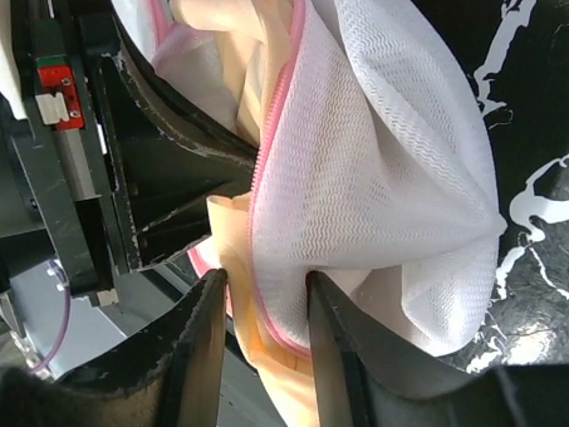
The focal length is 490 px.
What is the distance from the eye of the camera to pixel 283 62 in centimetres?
13.4

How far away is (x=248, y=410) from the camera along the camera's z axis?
1.279ft

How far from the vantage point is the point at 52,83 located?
4.93 inches

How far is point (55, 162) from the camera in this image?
0.140 m

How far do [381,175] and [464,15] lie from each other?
6.5cm

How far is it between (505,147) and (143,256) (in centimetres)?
14.0

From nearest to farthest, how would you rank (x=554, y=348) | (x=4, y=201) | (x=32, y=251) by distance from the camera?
(x=4, y=201) → (x=554, y=348) → (x=32, y=251)

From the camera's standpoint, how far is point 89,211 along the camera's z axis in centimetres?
16.8

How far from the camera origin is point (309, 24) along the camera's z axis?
0.435 feet

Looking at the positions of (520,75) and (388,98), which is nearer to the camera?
(388,98)

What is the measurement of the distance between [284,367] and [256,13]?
0.104m

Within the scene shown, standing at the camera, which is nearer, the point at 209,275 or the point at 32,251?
the point at 209,275

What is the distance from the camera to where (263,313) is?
14.3 cm

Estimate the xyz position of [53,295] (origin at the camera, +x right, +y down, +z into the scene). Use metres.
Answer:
(-0.313, 0.112, 0.654)

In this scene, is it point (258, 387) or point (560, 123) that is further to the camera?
point (258, 387)

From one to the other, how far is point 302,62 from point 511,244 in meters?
0.108

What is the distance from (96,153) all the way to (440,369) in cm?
11.4

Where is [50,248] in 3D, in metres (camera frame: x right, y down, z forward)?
(-0.241, 0.036, 0.498)

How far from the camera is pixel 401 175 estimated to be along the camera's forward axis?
0.454ft

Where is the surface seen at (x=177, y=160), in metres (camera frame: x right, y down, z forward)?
(-0.040, -0.020, 0.185)

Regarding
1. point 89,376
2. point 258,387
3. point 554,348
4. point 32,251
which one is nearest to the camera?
point 89,376

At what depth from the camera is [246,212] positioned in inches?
5.43

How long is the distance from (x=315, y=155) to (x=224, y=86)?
72 mm
